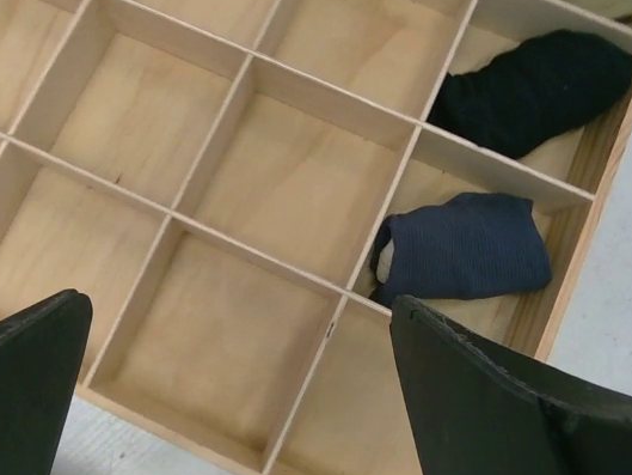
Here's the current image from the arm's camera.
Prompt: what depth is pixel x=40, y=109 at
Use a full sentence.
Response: From the viewpoint of this photo, pixel x=40, y=109 is 305 millimeters away.

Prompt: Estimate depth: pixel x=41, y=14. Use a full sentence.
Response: Pixel x=41, y=14 appears at a camera distance of 351 millimeters.

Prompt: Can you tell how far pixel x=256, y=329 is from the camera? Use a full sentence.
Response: Measured from the camera, pixel x=256, y=329 is 328 millimeters away.

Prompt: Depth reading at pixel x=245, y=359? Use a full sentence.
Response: The range from the camera to pixel x=245, y=359 is 324 millimeters.

